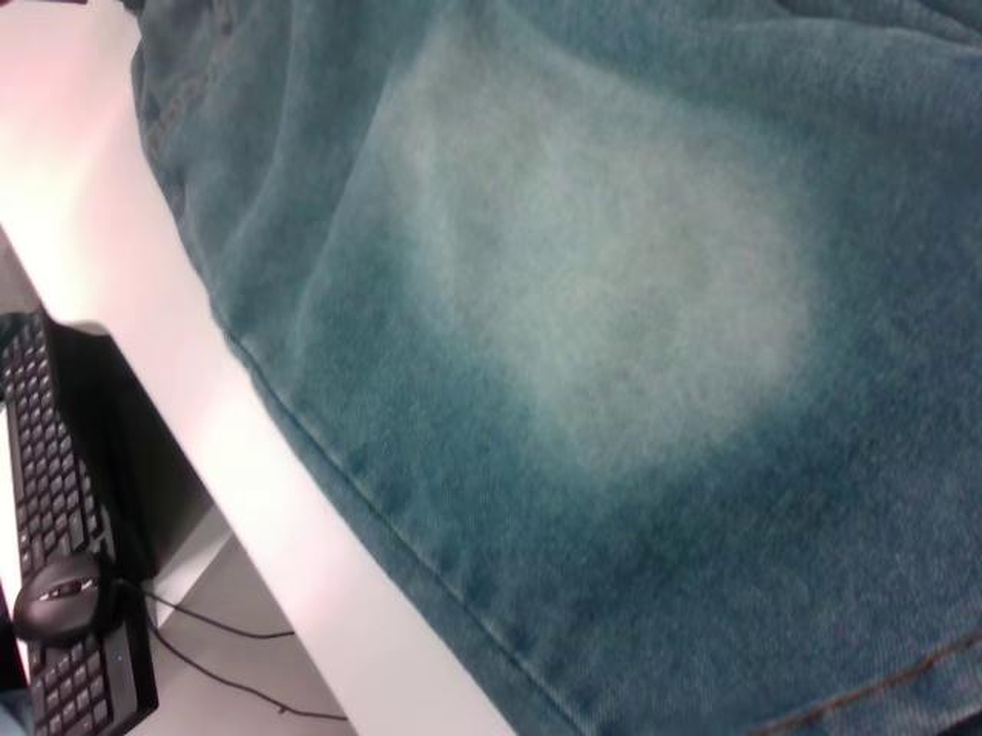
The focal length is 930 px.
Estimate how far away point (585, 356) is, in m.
0.255
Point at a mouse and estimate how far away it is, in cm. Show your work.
Position in the image: (66, 598)
Endpoints: (53, 561), (72, 642)
Apparent size = √((72 - 53)² + (642 - 561)²) = 83 px
True size ≈ 6.8 cm
Distance from the camera = focal length · true size / apparent size = 930 · 6.8 / 83 = 76.2 cm
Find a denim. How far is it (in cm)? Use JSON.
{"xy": [594, 290], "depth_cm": 25.9}
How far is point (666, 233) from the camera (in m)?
0.250
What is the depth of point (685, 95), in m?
0.258
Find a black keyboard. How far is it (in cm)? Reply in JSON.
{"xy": [94, 686], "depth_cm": 70.4}
